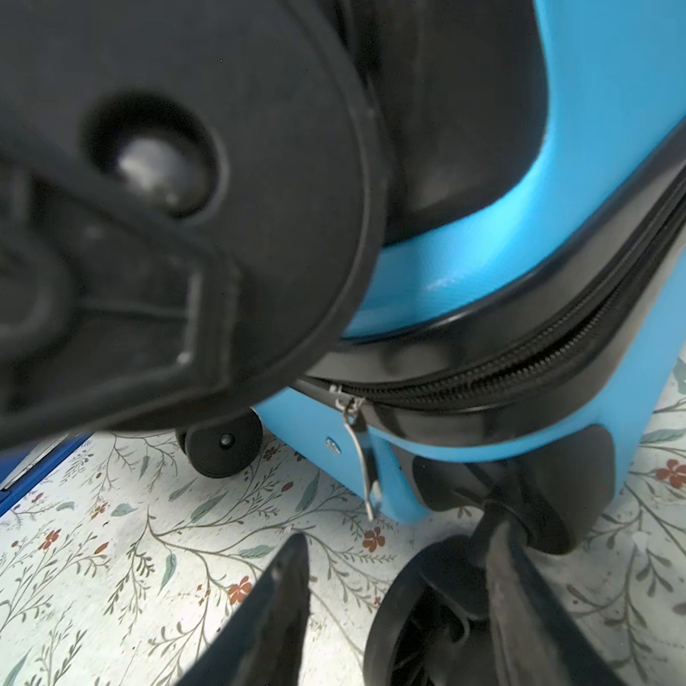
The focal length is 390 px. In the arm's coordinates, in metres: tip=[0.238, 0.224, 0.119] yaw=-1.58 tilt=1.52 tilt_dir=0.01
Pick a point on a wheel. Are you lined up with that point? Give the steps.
Wheel: pixel (423, 612)
Going straight down, the gripper lands at: (455, 654)
Error right in the image ≈ -0.009 m
Error up in the image ≈ 0.012 m
Image right, in the arm's axes = (cos(yaw), sin(yaw)) = (cos(-1.58), sin(-1.58)) = (-0.009, -1.000)
Image up, in the arm's axes = (-sin(yaw), cos(yaw)) = (1.000, -0.009)
Move = error right * image right + error up * image up = -0.009 * (-0.009, -1.000) + 0.012 * (1.000, -0.009) = (0.012, 0.009) m
Target = tip + move = (0.238, 0.224) + (0.012, 0.009) = (0.250, 0.233) m
Distance to move = sqrt(0.012^2 + 0.009^2) = 0.015 m
Lined up (within 0.02 m)? 0.015 < 0.02, so yes
